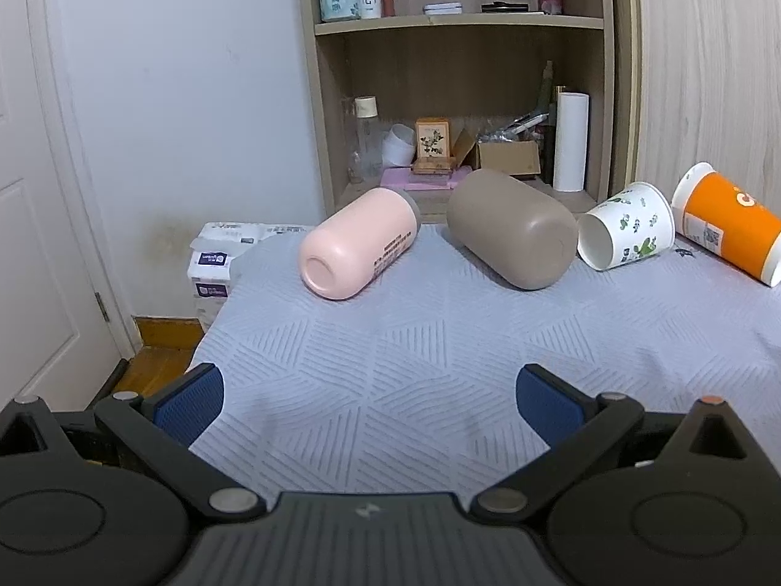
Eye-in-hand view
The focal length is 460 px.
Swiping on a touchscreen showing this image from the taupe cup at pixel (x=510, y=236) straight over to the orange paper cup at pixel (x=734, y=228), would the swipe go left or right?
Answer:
Right
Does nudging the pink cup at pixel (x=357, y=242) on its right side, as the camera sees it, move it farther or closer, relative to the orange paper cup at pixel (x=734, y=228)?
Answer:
Farther
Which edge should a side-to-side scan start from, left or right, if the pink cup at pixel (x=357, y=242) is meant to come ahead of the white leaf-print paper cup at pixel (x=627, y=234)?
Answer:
Left
